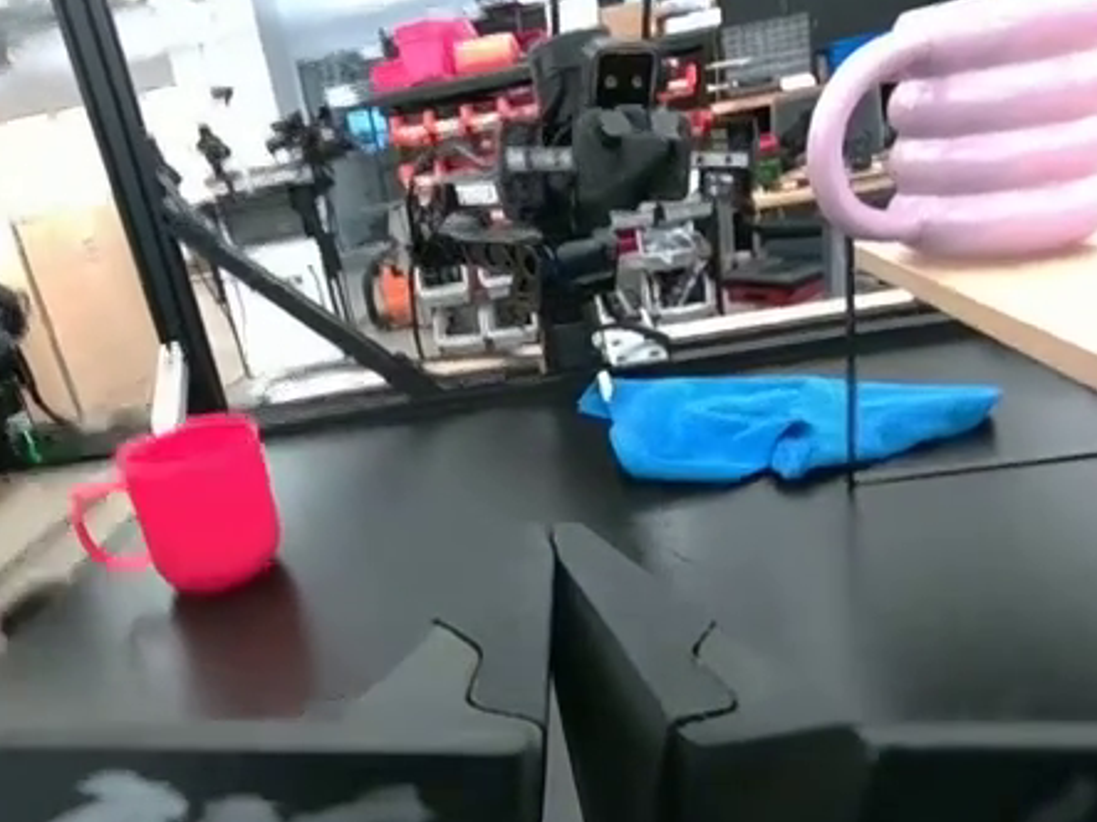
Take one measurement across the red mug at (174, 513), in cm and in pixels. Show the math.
True size ≈ 10.7 cm
Edges: (155, 437), (194, 593)
Size in pixels = √((194 - 155)² + (593 - 437)²) = 161 px
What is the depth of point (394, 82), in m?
2.507
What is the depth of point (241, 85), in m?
3.706
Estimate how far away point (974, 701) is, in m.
0.305
